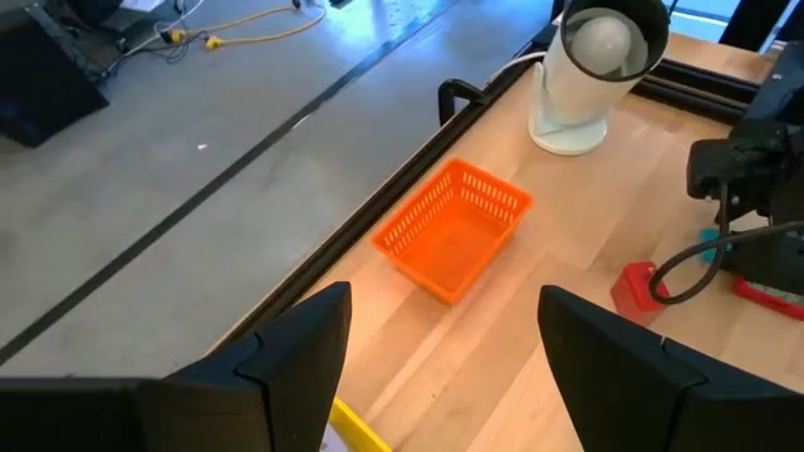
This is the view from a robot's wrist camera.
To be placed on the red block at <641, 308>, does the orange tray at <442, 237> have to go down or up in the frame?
down
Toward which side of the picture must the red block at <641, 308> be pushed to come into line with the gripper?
left
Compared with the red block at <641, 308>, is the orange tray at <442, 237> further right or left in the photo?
left
